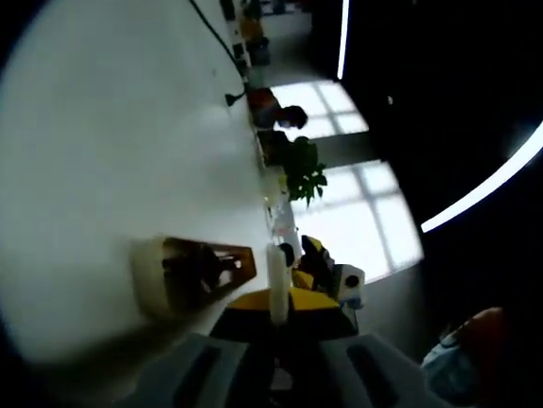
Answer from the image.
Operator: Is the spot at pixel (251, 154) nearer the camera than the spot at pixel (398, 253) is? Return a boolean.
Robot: true
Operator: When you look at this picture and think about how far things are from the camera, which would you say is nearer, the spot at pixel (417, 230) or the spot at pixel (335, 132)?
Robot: the spot at pixel (417, 230)
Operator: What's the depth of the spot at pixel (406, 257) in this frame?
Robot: ~224 cm
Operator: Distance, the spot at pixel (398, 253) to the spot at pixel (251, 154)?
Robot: ~246 cm
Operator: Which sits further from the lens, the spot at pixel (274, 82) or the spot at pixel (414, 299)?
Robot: the spot at pixel (274, 82)
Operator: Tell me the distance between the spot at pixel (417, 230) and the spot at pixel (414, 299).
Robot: ~104 cm
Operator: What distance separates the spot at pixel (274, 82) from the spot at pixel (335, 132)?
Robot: ~188 cm
